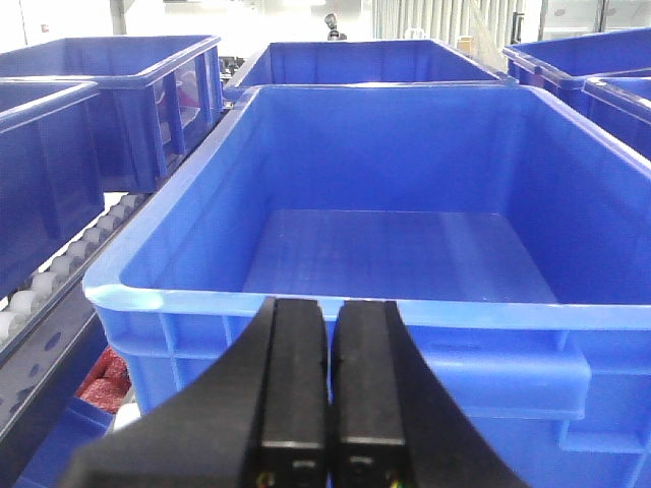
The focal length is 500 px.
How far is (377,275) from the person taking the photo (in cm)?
50.6

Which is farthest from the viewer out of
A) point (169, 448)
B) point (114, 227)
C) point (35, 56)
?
point (35, 56)

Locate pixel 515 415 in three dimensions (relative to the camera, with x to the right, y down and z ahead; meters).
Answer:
(0.084, 0.081, 0.211)

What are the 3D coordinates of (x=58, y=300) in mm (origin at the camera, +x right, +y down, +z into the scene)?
(-250, 77, 496)

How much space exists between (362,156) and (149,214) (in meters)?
0.361

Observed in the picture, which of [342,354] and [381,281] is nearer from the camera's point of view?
[342,354]

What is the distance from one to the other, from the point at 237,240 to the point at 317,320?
36.9 cm

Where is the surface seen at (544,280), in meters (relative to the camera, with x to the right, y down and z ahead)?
(0.220, 0.055, 0.482)

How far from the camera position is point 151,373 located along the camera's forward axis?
0.749 feet

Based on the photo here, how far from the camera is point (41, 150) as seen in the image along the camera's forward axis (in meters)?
0.531

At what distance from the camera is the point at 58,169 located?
565 millimetres

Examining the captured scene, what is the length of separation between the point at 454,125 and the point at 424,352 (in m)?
0.435

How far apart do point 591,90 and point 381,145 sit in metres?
0.271

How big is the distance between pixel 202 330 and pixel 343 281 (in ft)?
0.955

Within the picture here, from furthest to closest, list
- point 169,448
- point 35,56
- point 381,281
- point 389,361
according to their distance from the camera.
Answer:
point 35,56 > point 381,281 > point 389,361 > point 169,448

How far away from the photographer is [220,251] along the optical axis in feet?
1.310

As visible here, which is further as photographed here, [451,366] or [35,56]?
[35,56]

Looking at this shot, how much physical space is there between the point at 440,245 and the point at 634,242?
0.230 meters

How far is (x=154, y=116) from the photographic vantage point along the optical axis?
0.673 meters

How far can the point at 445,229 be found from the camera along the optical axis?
58.6cm

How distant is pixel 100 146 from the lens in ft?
2.211

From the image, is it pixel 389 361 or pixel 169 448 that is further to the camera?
pixel 389 361

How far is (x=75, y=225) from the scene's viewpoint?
61.3cm
